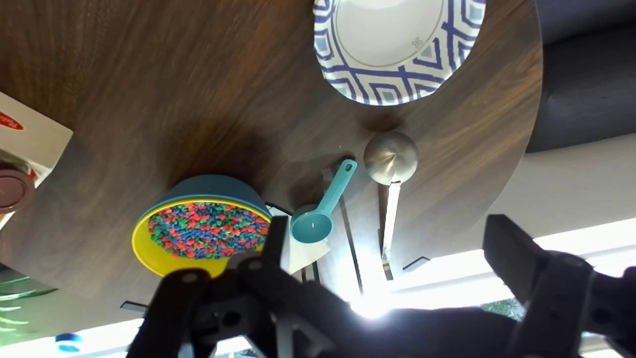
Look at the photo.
Can you tell how much farther the camera is from the surface at (561, 65) than from the surface at (248, 239)? Use a full sentence.
Along the optical axis, the surface at (561, 65) is offset behind the surface at (248, 239) by 577 millimetres.
Would you say the surface at (387, 135) is behind the surface at (543, 227), depth-wise, from the camera's view?
No.
From the camera, how far is the surface at (413, 149)? Use a full sentence.
The distance between the lens and the surface at (413, 149) is 423 millimetres.
Check whether the distance from the camera to the surface at (496, 250) exceeds 110 millimetres.
Yes.
Need depth of the surface at (432, 245) from the camera. Use a full sentence.
Measured from the camera, the surface at (432, 245) is 656 millimetres away.
Find the real distance, not the image one, between the surface at (248, 239) and the surface at (387, 135). Use a full sentence.
A string stretched from the surface at (248, 239) to the surface at (387, 135) would measure 227 millimetres.
